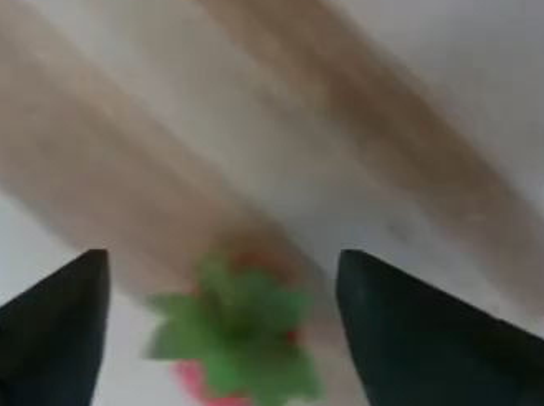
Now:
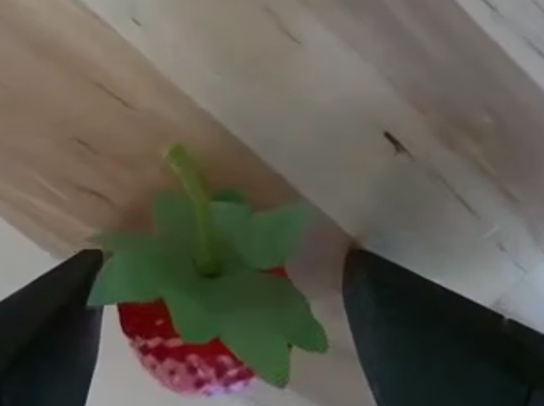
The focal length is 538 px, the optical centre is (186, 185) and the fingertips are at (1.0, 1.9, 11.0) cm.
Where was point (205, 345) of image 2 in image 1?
[229, 395]
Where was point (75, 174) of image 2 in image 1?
[146, 240]
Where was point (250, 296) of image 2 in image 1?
[265, 355]
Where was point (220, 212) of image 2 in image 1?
[252, 283]
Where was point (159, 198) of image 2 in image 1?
[205, 265]
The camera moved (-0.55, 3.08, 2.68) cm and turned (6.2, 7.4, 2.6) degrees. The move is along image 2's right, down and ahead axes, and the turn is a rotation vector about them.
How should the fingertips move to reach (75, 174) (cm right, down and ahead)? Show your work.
In image 1: (146, 240)
Lens distortion: small
With the camera's turn undone = (146, 240) rotated by (-6.2, -7.4, -2.6) degrees = (78, 305)
Shift in y = 305 - 174 = 131 px
Pixels from centre = 305 - 185 = 120 px
Depth = (focal length * move down - pixels from centre * move ahead) / shift = (538 * 3.08 - 120 * 2.68) / 131 = (1657.04 - 321.6) / 131 = 1335.44 / 131 = 10.2 cm
Right of the camera = (x - centre x) * depth / focal length = (75 - 186) * 10.2 / 538 = -2.1 cm
Down from the camera = (y - centre y) * depth / focal length = (174 - 185) * 10.2 / 538 = -0.2 cm
Offset = (right, down, depth) - fingertips = (-2.1, -0.2, 10.2) - (1.0, 1.9, 11.0) = (-3.1, -2.1, -0.8) cm
Is that point where the fingertips would close? no
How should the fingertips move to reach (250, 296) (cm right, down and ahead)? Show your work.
In image 1: (265, 355)
Lens distortion: small
With the camera's turn undone = (265, 355) rotated by (-6.2, -7.4, -2.6) degrees = (206, 417)
Shift in y = 417 - 296 = 121 px
Pixels from centre = 417 - 185 = 232 px
Depth = (focal length * move down - pixels from centre * move ahead) / shift = (538 * 3.08 - 232 * 2.68) / 121 = (1657.04 - 621.76) / 121 = 1035.28 / 121 = 8.6 cm
Right of the camera = (x - centre x) * depth / focal length = (250 - 186) * 8.6 / 538 = 1.0 cm
Down from the camera = (y - centre y) * depth / focal length = (296 - 185) * 8.6 / 538 = 1.8 cm
Offset = (right, down, depth) - fingertips = (1.0, 1.8, 8.6) - (1.0, 1.9, 11.0) = (0.0, -0.1, -2.4) cm
Is that point where the fingertips would close? yes
